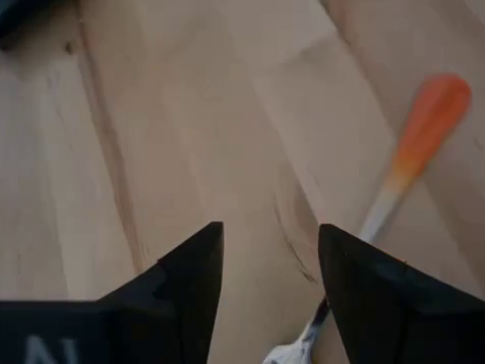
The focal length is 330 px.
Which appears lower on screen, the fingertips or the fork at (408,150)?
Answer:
the fingertips
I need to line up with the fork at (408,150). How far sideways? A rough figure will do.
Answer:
right: 5 centimetres
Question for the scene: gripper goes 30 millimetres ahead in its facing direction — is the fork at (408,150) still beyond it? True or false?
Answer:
false
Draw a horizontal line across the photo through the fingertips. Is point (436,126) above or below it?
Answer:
above
